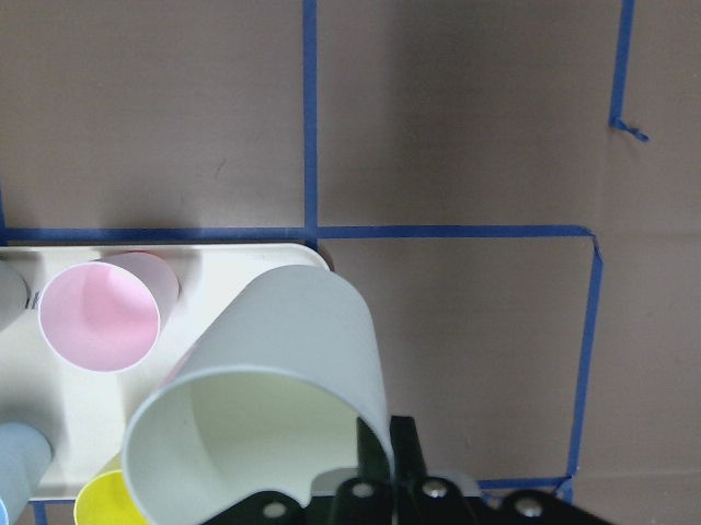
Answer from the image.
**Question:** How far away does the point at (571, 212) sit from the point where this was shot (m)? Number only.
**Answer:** 0.413

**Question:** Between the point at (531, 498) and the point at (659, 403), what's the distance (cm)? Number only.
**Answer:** 43.3

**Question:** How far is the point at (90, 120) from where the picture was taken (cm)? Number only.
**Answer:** 37.3

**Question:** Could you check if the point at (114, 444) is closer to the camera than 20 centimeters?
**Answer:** no

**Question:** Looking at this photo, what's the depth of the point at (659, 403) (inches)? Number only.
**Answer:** 18.0

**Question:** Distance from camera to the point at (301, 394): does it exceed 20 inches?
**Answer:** no

